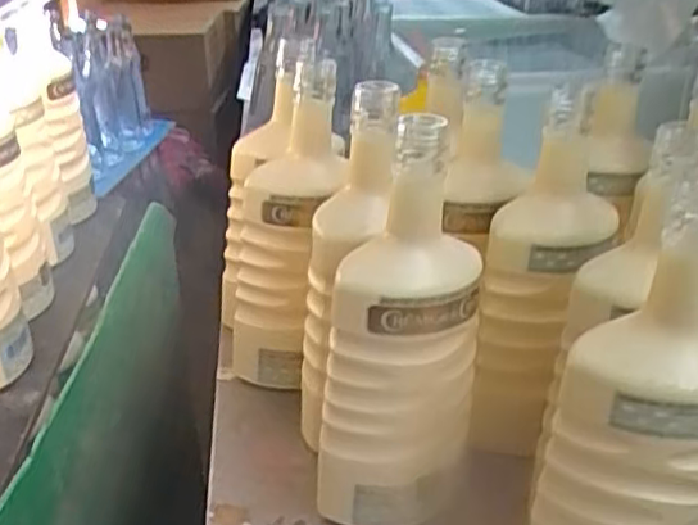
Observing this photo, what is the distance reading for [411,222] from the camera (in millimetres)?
493

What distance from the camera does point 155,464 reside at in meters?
0.758

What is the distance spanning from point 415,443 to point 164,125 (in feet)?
2.930

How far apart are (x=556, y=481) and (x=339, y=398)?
0.433ft

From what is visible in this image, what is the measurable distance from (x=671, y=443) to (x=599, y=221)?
0.598 ft

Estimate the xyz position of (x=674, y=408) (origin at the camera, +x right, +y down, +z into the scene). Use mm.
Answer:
(146, 66, 383)

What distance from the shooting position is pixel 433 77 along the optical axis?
62.7 centimetres

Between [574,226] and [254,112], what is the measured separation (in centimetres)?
52.7

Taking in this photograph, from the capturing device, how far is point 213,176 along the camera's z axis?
1.673 m

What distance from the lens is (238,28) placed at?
5.428 feet

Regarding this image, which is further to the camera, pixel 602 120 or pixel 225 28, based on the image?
pixel 225 28

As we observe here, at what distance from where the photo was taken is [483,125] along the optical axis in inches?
21.98

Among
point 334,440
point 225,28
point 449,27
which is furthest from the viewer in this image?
point 225,28

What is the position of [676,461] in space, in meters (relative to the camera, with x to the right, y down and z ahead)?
(0.151, 0.092, 0.393)

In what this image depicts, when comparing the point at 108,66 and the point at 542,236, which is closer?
the point at 542,236

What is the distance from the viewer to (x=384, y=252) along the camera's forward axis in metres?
0.472

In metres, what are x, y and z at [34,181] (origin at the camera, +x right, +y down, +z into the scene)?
(-0.267, -0.069, 0.683)

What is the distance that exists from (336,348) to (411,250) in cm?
7.3

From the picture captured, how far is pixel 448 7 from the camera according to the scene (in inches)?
42.72

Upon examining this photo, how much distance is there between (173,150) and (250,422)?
3.505 feet

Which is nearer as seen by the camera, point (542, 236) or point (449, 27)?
point (542, 236)

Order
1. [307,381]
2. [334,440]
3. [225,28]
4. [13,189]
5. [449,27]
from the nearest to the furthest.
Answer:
[334,440] → [307,381] → [13,189] → [449,27] → [225,28]

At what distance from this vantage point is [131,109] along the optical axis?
3.979 ft
